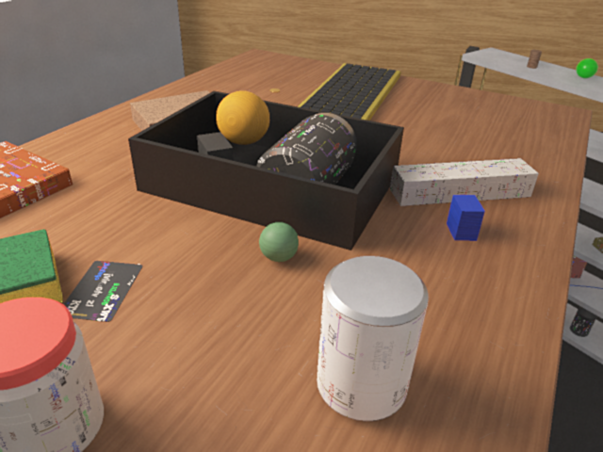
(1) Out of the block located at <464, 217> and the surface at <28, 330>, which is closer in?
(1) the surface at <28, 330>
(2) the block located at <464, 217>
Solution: (1) the surface at <28, 330>
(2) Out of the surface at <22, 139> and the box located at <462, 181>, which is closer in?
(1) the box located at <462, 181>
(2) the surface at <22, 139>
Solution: (1) the box located at <462, 181>
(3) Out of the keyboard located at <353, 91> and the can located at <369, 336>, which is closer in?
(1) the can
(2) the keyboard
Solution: (1) the can
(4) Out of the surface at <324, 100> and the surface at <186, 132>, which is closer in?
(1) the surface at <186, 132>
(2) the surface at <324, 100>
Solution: (1) the surface at <186, 132>
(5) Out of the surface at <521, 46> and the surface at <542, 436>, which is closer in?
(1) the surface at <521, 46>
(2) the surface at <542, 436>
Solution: (2) the surface at <542, 436>
